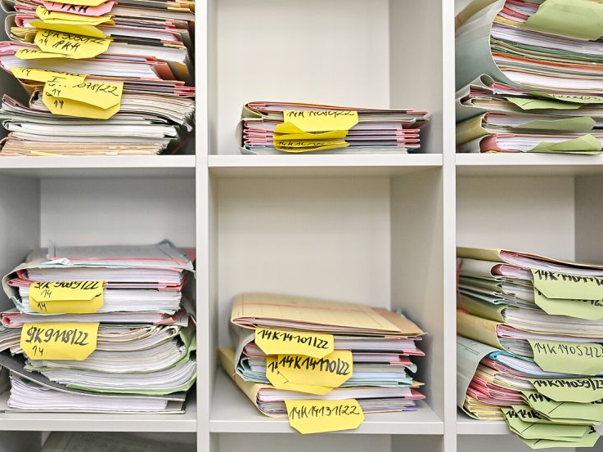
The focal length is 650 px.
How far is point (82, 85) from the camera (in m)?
0.884
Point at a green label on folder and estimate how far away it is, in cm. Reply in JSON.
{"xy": [569, 356], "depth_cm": 85.6}
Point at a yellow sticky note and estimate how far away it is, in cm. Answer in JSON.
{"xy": [310, 370], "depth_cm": 87.8}
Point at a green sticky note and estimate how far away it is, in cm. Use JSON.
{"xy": [542, 427], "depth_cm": 85.4}
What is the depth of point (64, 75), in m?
0.893
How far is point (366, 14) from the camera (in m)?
1.122
